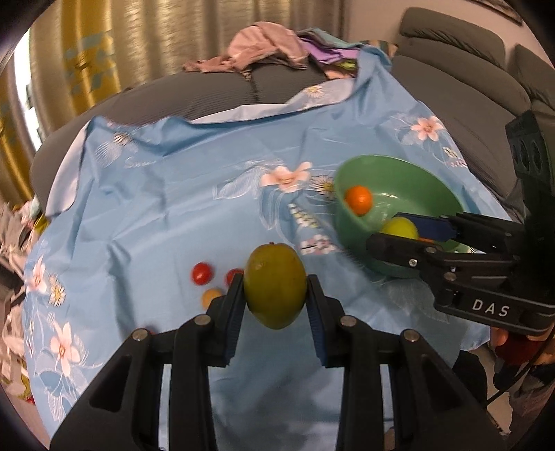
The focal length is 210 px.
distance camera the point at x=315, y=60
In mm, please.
543 mm from the camera.
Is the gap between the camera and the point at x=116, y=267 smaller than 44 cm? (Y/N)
Y
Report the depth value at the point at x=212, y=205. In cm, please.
I'd say 32.3 cm.
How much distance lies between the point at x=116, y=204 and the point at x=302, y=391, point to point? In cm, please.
Just about 45.3 cm.
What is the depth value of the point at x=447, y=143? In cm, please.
The point at x=447, y=143 sits about 45.1 cm away.
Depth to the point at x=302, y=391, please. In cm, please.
I'd estimate 15.9 cm.
